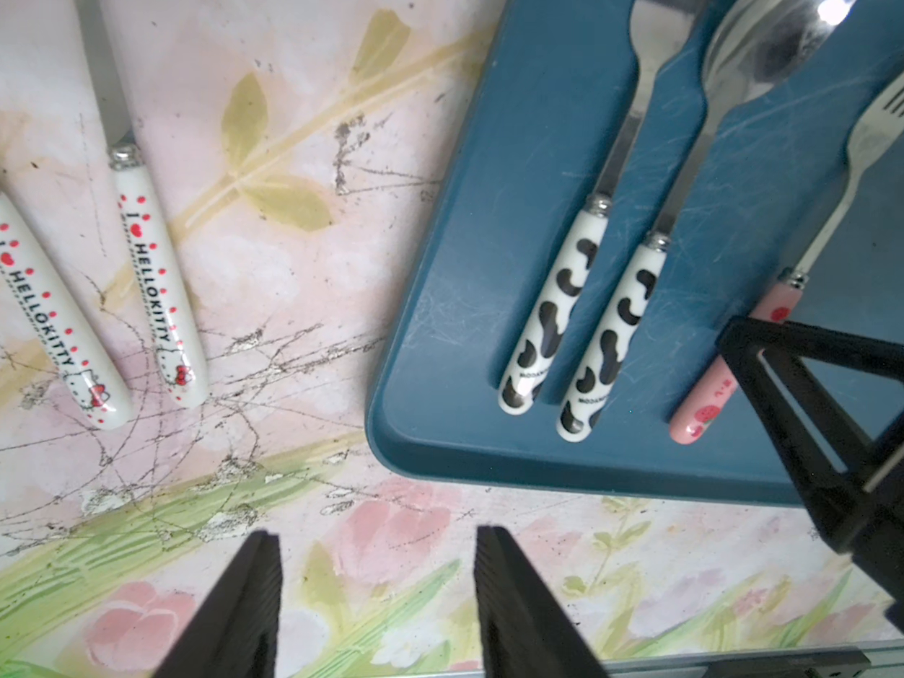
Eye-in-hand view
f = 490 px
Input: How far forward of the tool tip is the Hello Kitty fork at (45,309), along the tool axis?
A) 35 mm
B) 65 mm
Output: B)
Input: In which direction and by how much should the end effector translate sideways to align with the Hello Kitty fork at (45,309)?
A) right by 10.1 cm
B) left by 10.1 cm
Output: B)
